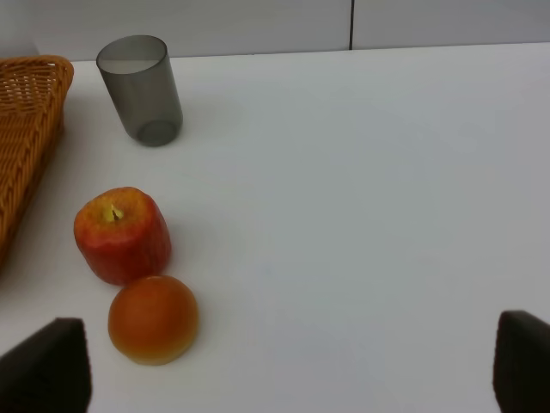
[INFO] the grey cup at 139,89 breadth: 64 millimetres.
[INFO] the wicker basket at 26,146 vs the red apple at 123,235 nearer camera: The red apple.
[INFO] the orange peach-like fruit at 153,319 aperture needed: 65 millimetres.
